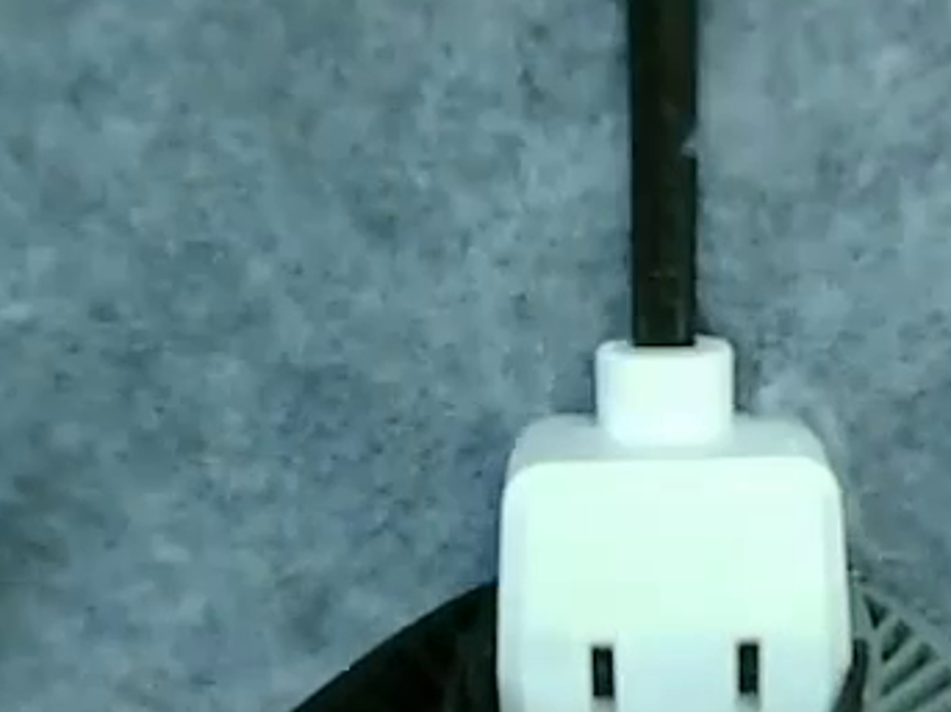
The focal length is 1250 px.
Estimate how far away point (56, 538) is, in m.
0.119
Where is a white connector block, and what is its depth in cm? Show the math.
Position in the image: (675, 566)
Edges: (500, 660), (847, 660)
Size in pixels = 847 - 500 = 347 px
Physical size ~ 3.0 cm
Distance from the camera = focal length * physical size / size in pixels = 1250 * 3.0 / 347 = 10.8 cm
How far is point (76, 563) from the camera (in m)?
0.120
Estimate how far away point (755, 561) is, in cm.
10.7
